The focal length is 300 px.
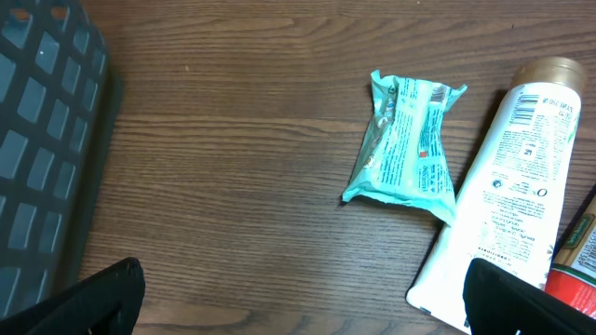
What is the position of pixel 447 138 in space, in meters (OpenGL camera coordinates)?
(0.127, 0.026, -0.260)

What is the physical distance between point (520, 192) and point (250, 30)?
0.28 meters

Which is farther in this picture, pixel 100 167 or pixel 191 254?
pixel 100 167

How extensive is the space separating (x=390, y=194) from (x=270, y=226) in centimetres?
9.6

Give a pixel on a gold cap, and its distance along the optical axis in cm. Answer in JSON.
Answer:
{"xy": [551, 73], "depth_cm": 22.2}

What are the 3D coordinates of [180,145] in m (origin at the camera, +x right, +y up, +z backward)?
(-0.109, 0.021, -0.275)

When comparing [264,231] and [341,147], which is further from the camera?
[341,147]

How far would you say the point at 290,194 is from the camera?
25.1cm

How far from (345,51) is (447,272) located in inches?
8.52

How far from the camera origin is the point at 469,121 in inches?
10.39

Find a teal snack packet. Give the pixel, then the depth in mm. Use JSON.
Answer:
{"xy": [405, 150], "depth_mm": 227}

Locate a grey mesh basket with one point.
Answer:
(47, 140)

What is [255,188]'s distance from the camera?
0.26m

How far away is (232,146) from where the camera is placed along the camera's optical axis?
0.888 ft

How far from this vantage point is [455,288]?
0.09m

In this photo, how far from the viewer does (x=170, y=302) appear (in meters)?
0.23

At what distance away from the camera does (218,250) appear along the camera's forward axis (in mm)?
239

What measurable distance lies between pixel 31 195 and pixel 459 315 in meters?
0.23

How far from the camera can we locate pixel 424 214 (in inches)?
9.38

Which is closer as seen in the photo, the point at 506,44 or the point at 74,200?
the point at 74,200
